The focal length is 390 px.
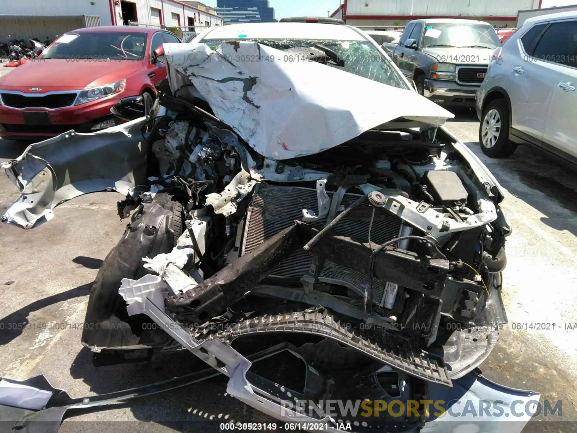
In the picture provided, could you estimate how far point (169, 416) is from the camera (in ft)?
6.84

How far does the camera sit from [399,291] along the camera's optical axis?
2.01m

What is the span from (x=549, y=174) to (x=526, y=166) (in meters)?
0.38

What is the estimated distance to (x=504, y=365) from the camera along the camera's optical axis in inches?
99.0

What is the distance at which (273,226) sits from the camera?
87.0 inches

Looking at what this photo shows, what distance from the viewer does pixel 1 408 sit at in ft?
6.39

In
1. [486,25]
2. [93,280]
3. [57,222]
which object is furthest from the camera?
[486,25]

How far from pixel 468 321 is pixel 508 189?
376 centimetres

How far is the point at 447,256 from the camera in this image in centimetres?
214

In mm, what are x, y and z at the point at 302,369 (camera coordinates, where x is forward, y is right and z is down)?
(2281, 82, 903)

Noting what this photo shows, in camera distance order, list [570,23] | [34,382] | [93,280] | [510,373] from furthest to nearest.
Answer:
[570,23], [93,280], [510,373], [34,382]

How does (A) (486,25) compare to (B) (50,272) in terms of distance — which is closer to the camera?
(B) (50,272)

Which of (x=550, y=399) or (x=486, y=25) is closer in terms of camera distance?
(x=550, y=399)

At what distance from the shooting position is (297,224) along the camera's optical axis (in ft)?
6.66

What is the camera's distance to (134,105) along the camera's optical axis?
3.87m

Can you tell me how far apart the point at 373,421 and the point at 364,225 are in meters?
0.98

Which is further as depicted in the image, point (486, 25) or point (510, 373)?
point (486, 25)

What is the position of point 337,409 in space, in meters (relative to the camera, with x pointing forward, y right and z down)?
(1.92, 0.24, 0.96)

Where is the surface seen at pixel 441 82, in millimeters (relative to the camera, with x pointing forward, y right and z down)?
(8156, 3222, -2829)

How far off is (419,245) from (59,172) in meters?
2.56

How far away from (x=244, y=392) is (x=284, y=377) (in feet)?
1.71

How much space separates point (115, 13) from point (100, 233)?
73.9 ft

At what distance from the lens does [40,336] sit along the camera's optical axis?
2.60m
